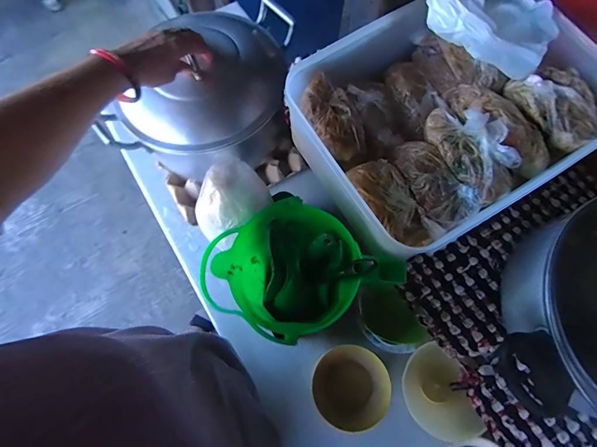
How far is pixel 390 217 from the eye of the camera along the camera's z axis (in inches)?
15.55

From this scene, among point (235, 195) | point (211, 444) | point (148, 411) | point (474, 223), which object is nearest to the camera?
point (148, 411)

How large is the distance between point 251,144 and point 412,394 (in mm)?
504

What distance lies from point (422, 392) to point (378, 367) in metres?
0.109

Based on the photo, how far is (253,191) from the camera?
0.439m

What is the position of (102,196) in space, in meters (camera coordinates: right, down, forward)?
(-0.829, -0.112, 1.486)

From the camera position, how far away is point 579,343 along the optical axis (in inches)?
16.16

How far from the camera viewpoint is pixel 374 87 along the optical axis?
0.521m

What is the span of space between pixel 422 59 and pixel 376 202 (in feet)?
0.906

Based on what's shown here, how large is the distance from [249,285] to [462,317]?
0.916ft

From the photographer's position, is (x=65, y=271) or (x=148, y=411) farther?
(x=65, y=271)

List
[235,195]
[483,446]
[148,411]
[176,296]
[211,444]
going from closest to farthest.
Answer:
[148,411], [211,444], [235,195], [483,446], [176,296]

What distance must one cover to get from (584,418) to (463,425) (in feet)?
0.531

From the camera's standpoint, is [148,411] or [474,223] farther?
[474,223]

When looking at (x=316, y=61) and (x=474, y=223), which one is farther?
(x=316, y=61)

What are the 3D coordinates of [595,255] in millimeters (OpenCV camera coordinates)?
(349, 38, 413)

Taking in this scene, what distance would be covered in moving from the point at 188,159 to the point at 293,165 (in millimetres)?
201

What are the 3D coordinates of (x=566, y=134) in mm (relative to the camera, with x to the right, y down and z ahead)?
(331, -110, 435)

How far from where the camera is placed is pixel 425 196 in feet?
1.352

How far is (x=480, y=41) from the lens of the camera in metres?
0.421

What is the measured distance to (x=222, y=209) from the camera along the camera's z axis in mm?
413

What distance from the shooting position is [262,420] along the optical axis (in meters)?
0.388

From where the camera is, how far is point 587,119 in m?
0.440
